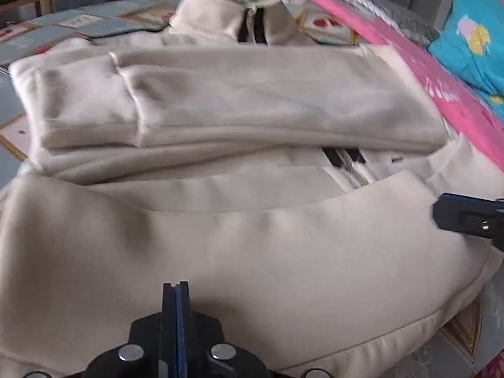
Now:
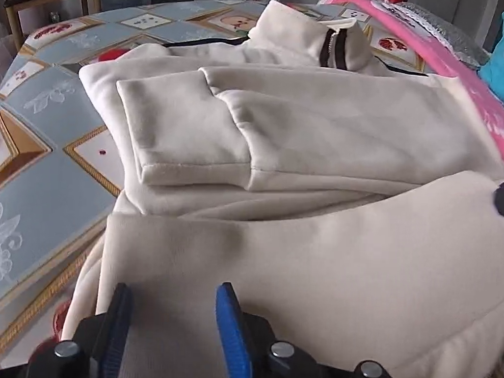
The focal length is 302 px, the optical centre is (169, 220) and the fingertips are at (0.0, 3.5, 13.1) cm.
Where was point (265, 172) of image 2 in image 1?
[151, 128]
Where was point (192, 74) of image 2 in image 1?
[101, 58]
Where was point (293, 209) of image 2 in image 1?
[181, 160]
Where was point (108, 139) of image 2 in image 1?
[26, 120]
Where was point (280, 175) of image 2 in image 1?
[167, 130]
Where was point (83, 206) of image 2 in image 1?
[1, 175]
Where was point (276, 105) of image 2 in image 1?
[174, 75]
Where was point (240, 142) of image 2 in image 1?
[130, 105]
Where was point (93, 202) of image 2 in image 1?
[9, 171]
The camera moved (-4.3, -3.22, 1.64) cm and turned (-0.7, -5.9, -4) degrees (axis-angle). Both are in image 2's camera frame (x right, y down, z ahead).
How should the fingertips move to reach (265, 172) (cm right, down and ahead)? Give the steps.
Same point in image 1: (151, 128)
Lens distortion: small
Without the rotation = (151, 128) rotated by (0.7, 5.9, 4) degrees = (189, 124)
Disparity in x = 189 - 265 = -76 px
Pixels from centre = 189 - 169 = 20 px
Depth = (focal length * move right - pixels from centre * move ahead) / disparity = (302 * (-4.3) - 20 * 1.64) / (-76) = (-1298.6 - 32.8) / (-76) = -1331.4 / (-76) = 17.5 cm
Right of the camera ~ 5.9 cm
Down from the camera ~ -2.9 cm
From the fingertips = (right, down, depth) - fingertips = (5.9, -2.9, 17.5) - (0.0, 3.5, 13.1) = (5.9, -6.4, 4.4) cm
Is that point where the fingertips would close? no
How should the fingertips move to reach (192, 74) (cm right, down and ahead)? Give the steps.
Same point in image 1: (101, 58)
Lens distortion: too large to triangulate
Depth by eye ~ 22.1 cm
Right of the camera ~ 1.8 cm
Down from the camera ~ -11.7 cm
From the fingertips = (right, down, depth) - fingertips = (1.8, -11.7, 22.1) - (0.0, 3.5, 13.1) = (1.8, -15.2, 9.0) cm
Is that point where the fingertips would close? no
